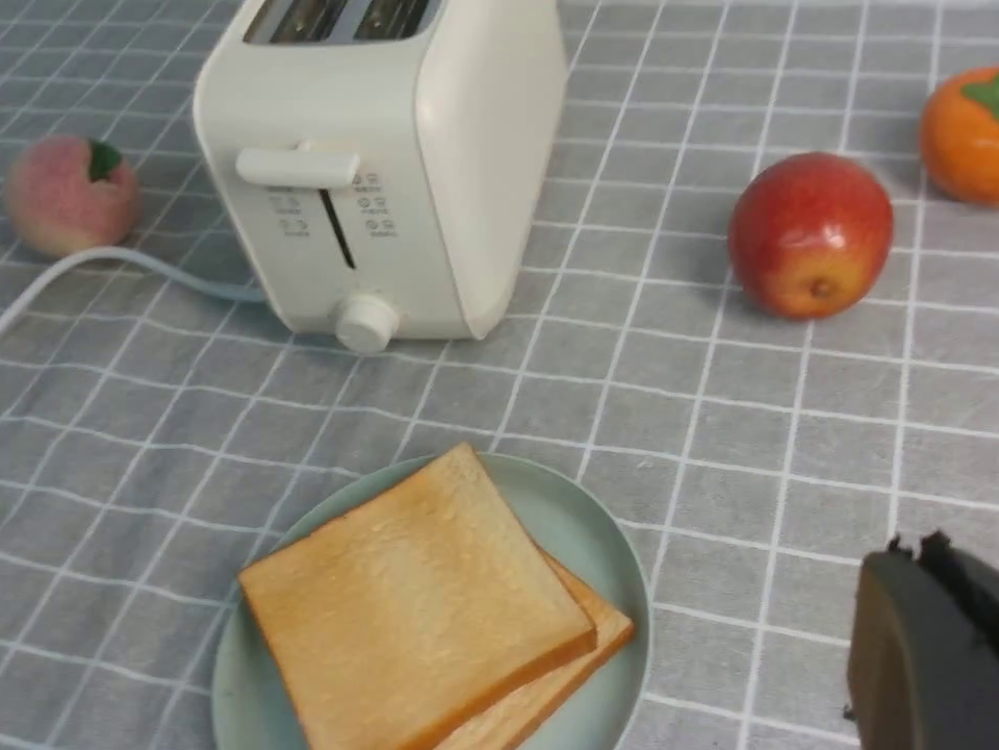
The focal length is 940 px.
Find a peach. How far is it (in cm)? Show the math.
Location: (71, 185)
Opposite edges: (57, 134), (84, 249)
Size in pixels = √((84 - 57)² + (249 - 134)²) = 118 px
True size ≈ 7.2 cm
Depth = focal length × true size / size in pixels = 940 × 7.2 / 118 = 57.4 cm
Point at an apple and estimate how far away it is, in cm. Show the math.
Location: (811, 222)
Opposite edges: (790, 318), (828, 153)
Size in pixels = √((828 - 790)² + (318 - 153)²) = 169 px
True size ≈ 8.2 cm
Depth = focal length × true size / size in pixels = 940 × 8.2 / 169 = 45.6 cm
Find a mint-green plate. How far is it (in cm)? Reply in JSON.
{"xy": [570, 524], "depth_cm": 43.2}
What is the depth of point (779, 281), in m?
0.463
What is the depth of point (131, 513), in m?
0.492
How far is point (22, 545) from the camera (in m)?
0.486
